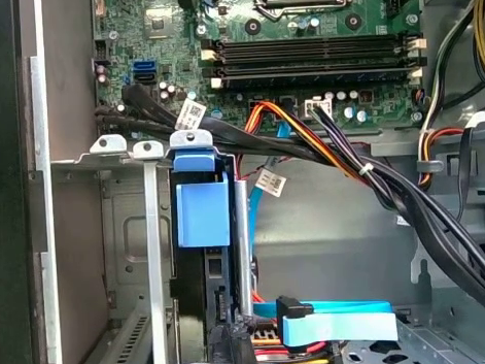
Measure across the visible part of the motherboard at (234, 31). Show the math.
Real size ≈ 24.4 cm
Edge pixels: (94, 31), (419, 31)
Size in pixels = 419 - 94 = 325 px
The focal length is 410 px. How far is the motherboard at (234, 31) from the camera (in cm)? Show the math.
Distance = focal length · real size / size in pixels = 410 · 24.4 / 325 = 30.8 cm
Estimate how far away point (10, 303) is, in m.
0.153
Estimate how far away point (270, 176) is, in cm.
27.0
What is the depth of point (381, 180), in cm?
25.0
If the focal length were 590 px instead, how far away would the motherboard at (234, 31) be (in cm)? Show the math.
Distance = focal length · real size / size in pixels = 590 · 24.4 / 325 = 44.3 cm
